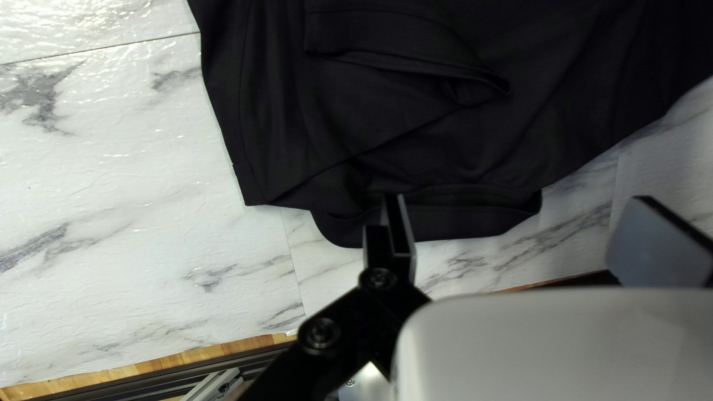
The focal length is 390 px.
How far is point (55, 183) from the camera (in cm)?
30.1
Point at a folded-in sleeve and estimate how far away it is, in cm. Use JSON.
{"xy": [401, 51], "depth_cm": 28.0}
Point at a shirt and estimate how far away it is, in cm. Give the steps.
Position in the image: (579, 111)
Edge pixels: (219, 124), (648, 124)
Span in pixels = 648 - 219 = 429 px
True span ≈ 35.1 cm
Distance from the camera = focal length · true span / span in pixels = 390 · 35.1 / 429 = 31.9 cm
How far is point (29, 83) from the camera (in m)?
0.273
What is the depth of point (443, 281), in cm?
38.4
